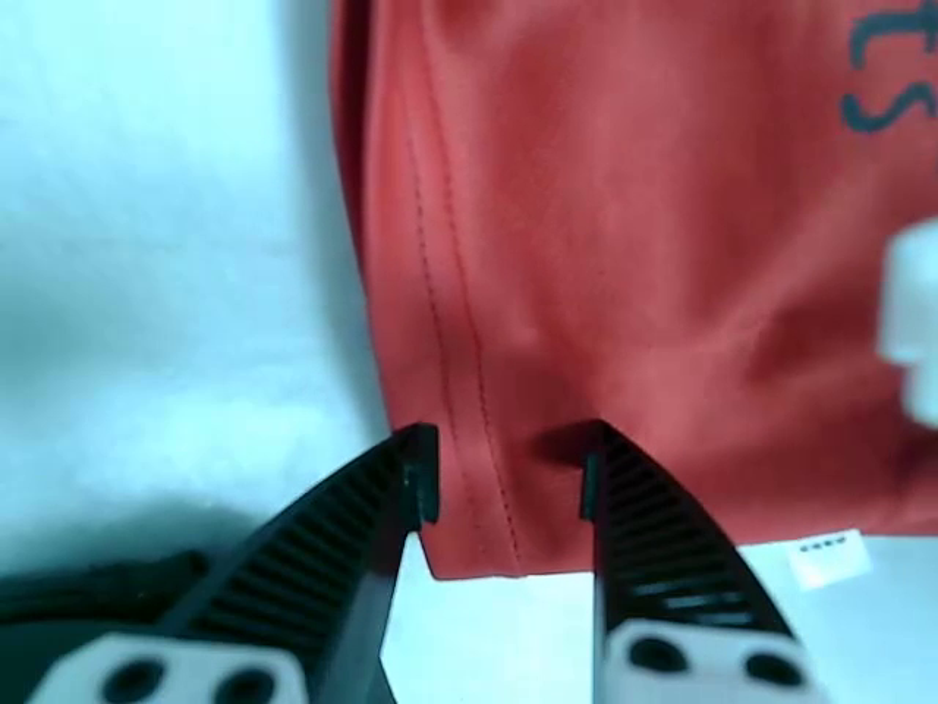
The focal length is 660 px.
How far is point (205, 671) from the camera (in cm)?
7.2
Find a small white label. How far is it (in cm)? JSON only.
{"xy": [827, 556], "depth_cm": 15.6}
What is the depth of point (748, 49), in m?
0.108
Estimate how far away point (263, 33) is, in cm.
10.0
